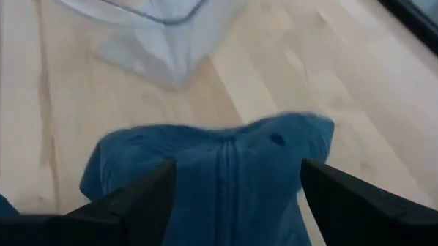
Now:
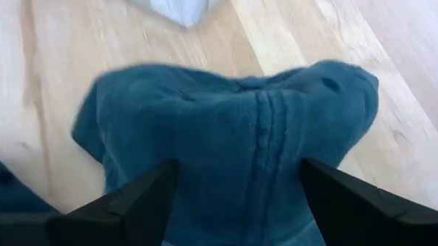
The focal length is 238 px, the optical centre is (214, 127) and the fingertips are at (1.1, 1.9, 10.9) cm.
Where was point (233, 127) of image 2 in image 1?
[199, 180]
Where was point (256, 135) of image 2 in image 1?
[217, 186]
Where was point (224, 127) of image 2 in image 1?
[192, 181]
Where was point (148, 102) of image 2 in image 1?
[138, 163]
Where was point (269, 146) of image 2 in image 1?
[228, 194]
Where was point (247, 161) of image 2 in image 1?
[212, 207]
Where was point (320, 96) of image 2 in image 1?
[267, 151]
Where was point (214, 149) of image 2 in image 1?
[188, 197]
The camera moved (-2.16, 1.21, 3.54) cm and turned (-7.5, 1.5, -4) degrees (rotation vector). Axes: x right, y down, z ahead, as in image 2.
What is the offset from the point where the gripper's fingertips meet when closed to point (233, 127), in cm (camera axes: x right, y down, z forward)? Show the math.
Match in image 1: (199, 180)
Lens distortion: small
Without the rotation = (199, 180) rotated by (7.5, -1.5, 4) degrees = (191, 147)
Shift in x = 191 − 233 = -42 px
Pixels from centre = 191 − 214 = -23 px
Depth = (focal length × move right − pixels from centre × move ahead) / shift = (238 × (-2.16) − (-23) × 3.54) / (-42) = (-514.08 − (-81.42)) / (-42) = -432.66 / (-42) = 10.3 cm
Right of the camera = (x − centre x) × depth / focal length = (233 − 214) × 10.3 / 238 = 0.8 cm
Down from the camera = (y − centre y) × depth / focal length = (127 − 127) × 10.3 / 238 = 0.0 cm
Offset = (right, down, depth) − fingertips = (0.8, 0.0, 10.3) − (1.1, 1.9, 10.9) = (-0.3, -1.9, -0.6) cm
Is that point where the fingertips would close? no
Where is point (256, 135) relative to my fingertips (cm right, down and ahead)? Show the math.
Match in image 1: (217, 186)
Lens distortion: small
Without the rotation = (217, 186) rotated by (7.5, -1.5, 4) degrees = (208, 154)
Shift in x = 208 − 256 = -48 px
Pixels from centre = 208 − 214 = -6 px
Depth = (focal length × move right − pixels from centre × move ahead) / shift = (238 × (-2.16) − (-6) × 3.54) / (-48) = (-514.08 − (-21.24)) / (-48) = -492.84 / (-48) = 10.3 cm
Right of the camera = (x − centre x) × depth / focal length = (256 − 214) × 10.3 / 238 = 1.8 cm
Down from the camera = (y − centre y) × depth / focal length = (135 − 127) × 10.3 / 238 = 0.3 cm
Offset = (right, down, depth) − fingertips = (1.8, 0.3, 10.3) − (1.1, 1.9, 10.9) = (0.7, -1.6, -0.6) cm
Is that point where the fingertips would close? maybe
